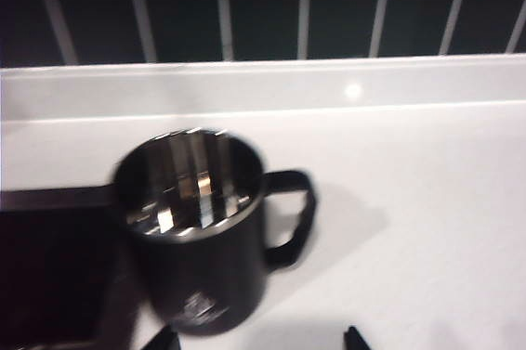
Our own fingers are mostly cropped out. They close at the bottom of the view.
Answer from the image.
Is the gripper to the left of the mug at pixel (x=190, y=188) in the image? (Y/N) N.
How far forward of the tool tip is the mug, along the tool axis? 172 mm.
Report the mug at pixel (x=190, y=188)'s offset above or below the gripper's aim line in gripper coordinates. Down 72 mm.
